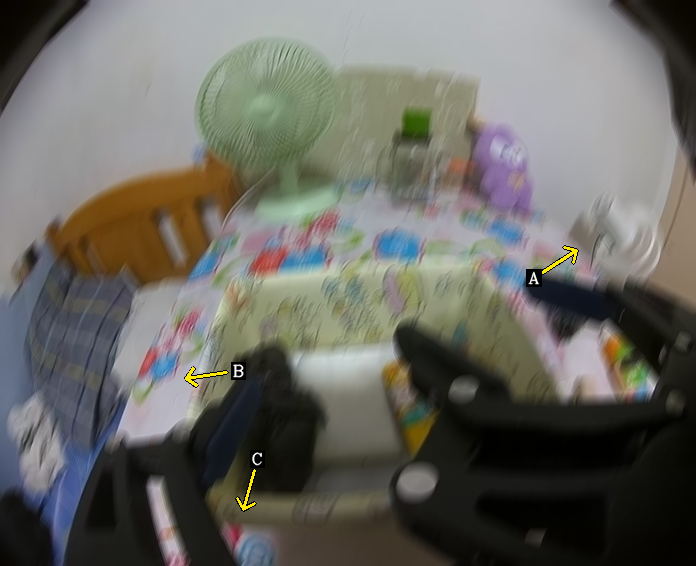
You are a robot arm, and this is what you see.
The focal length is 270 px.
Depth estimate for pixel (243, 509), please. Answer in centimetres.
The image puts pixel (243, 509) at a depth of 8.0 cm.

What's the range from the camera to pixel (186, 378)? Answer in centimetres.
Pixel (186, 378) appears at a camera distance of 23.1 cm.

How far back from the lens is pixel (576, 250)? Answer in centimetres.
The scene depth at pixel (576, 250) is 38.5 cm.

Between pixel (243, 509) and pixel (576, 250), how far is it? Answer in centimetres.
Taking depth into account, pixel (576, 250) and pixel (243, 509) are 61.3 cm apart.

